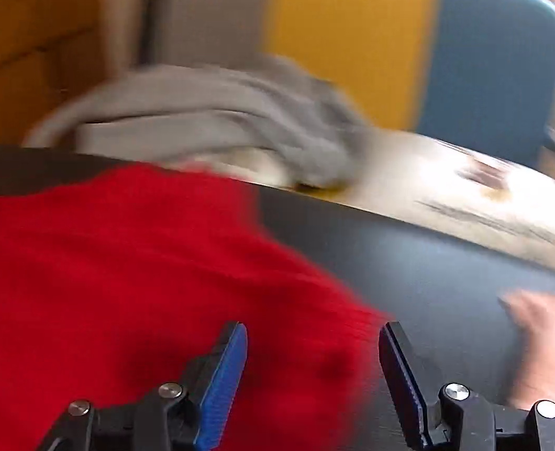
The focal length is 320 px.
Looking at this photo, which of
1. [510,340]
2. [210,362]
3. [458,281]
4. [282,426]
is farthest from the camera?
[458,281]

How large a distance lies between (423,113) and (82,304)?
0.760m

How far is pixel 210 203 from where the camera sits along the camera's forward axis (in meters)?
0.253

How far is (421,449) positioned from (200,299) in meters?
0.142

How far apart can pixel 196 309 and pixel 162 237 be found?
67 millimetres

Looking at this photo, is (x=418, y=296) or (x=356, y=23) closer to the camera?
(x=418, y=296)

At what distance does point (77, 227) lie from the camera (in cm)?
21.6

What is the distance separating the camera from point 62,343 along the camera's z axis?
0.486 feet

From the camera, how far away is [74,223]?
0.725ft

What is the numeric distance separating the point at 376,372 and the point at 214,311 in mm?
98

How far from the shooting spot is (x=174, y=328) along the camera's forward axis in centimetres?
16.2

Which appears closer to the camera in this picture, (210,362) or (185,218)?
(210,362)

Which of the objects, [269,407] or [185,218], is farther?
[185,218]

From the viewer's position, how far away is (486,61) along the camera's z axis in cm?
57.4

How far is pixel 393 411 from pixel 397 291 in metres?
0.085

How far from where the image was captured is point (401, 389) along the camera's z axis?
78mm

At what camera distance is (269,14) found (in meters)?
0.634

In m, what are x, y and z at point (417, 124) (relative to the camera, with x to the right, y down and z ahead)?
(0.330, -0.247, 0.700)

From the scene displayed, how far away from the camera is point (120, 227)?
219 millimetres

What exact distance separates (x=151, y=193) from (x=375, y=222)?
187mm

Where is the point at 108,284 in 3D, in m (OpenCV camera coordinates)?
(-0.106, 0.035, 0.180)

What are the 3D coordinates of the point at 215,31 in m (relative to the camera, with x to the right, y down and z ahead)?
(-0.163, -0.475, 0.682)

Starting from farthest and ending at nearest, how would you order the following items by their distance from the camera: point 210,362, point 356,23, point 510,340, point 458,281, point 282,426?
point 356,23, point 458,281, point 510,340, point 282,426, point 210,362
